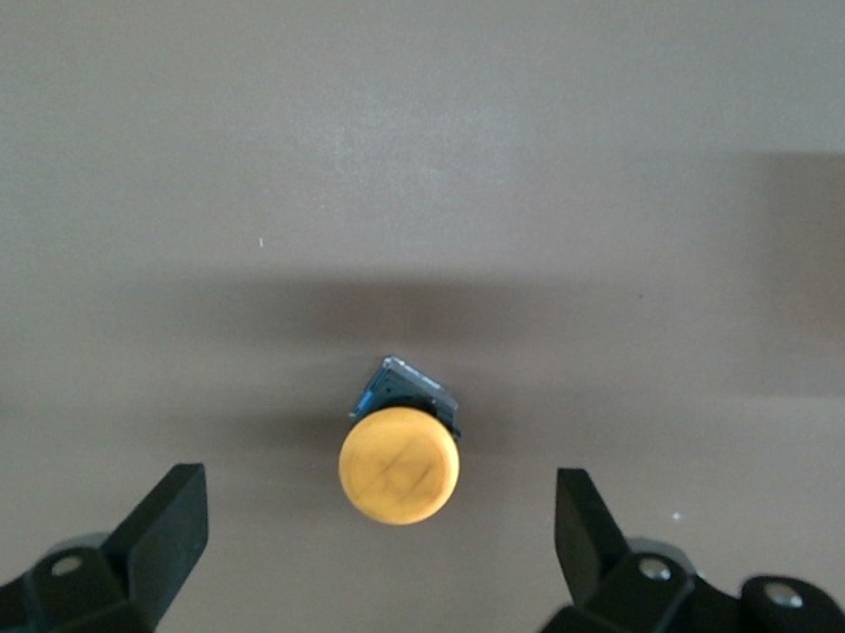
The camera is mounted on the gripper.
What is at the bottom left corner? It is a black gripper finger.
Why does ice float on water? Ice floats because it is less dense than liquid water.
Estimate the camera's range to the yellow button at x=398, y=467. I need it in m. 0.189
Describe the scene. A round yellow-orange disc sits in front of a small dark bluish object on a plain grey surface. Two black gripper fingers reach in from the lower corners, and soft shadows fall across the surface.
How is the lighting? The lighting is dim and soft, with blurry shadows on the surface.
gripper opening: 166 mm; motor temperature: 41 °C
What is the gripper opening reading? The gripper opening reads 166 mm.
